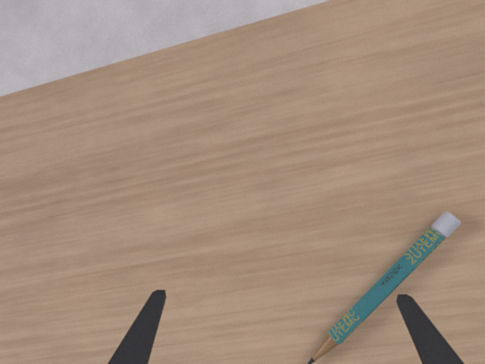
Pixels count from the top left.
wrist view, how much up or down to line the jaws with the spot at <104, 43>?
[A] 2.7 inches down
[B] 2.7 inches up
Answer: [B]
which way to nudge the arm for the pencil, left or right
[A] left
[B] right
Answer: [B]
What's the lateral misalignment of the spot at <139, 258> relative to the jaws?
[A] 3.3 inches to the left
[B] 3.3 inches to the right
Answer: [A]
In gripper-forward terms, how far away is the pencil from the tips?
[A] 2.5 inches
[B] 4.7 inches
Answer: [A]
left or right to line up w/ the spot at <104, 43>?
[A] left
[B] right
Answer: [A]
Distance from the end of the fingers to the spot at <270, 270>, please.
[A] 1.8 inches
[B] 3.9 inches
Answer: [B]
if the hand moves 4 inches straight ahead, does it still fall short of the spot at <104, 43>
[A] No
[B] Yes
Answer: [B]
